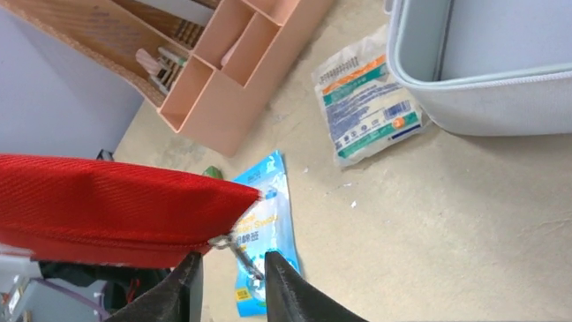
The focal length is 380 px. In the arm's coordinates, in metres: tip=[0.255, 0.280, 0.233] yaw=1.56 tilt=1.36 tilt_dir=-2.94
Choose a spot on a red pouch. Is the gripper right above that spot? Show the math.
Red pouch: pixel (60, 209)
Going straight down, the gripper lands at: (233, 257)
Offset right in the picture ≈ -0.017 m
Offset up in the picture ≈ 0.007 m
Picture right, in the arm's axes = (cos(yaw), sin(yaw)) = (cos(1.56), sin(1.56)) = (0.011, 1.000)
Picture up, in the arm's axes = (-sin(yaw), cos(yaw)) = (-1.000, 0.011)
Move = offset right · picture right + offset up · picture up = -0.017 · (0.011, 1.000) + 0.007 · (-1.000, 0.011) = (-0.007, -0.017) m
Target = tip + move = (0.255, 0.280) + (-0.007, -0.017) = (0.248, 0.263) m
Distance to move = √((-0.007)² + (-0.017)²) = 0.018 m
Lined up (within 0.02 m)? 0.018 < 0.02, so yes
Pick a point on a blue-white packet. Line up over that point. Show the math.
Blue-white packet: pixel (262, 229)
Going straight down, the gripper lands at: (233, 257)
Offset right in the picture ≈ -0.150 m, ignoring height (the point only appears right of the landing spot because of the viewpoint)
Offset up in the picture ≈ 0.100 m
Picture right, in the arm's axes = (cos(yaw), sin(yaw)) = (cos(1.56), sin(1.56)) = (0.011, 1.000)
Picture up, in the arm's axes = (-sin(yaw), cos(yaw)) = (-1.000, 0.011)
Move = offset right · picture right + offset up · picture up = -0.150 · (0.011, 1.000) + 0.100 · (-1.000, 0.011) = (-0.102, -0.149) m
Target = tip + move = (0.255, 0.280) + (-0.102, -0.149) = (0.153, 0.131) m
Distance to move = √((-0.102)² + (-0.149)²) = 0.181 m
Already lined up (within 0.02 m)? 0.181 ≥ 0.02, so no
